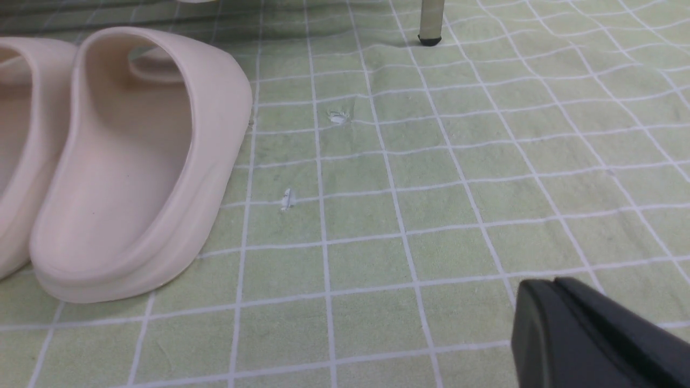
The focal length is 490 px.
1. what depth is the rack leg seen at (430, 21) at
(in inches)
approximately 18.5 in
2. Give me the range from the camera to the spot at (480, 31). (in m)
approximately 0.496 m
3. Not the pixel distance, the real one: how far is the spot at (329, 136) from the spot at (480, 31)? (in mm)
approximately 224 mm
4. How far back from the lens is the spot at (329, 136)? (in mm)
approximately 380 mm
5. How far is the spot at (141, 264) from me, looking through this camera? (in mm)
approximately 262 mm
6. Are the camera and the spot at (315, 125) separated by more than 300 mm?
yep
